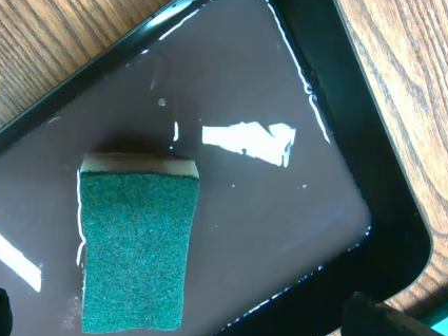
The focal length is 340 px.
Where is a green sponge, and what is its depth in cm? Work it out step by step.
Location: (136, 248)
Edges: (83, 243), (189, 243)
Size in the image = 189 - 83 = 106 px
True size: about 4.9 cm
Depth = focal length * true size / size in the image = 340 * 4.9 / 106 = 15.7 cm
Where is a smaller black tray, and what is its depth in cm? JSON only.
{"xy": [334, 153], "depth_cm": 19.3}
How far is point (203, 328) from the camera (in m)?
0.226
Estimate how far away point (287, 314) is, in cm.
21.1
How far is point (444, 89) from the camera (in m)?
0.191
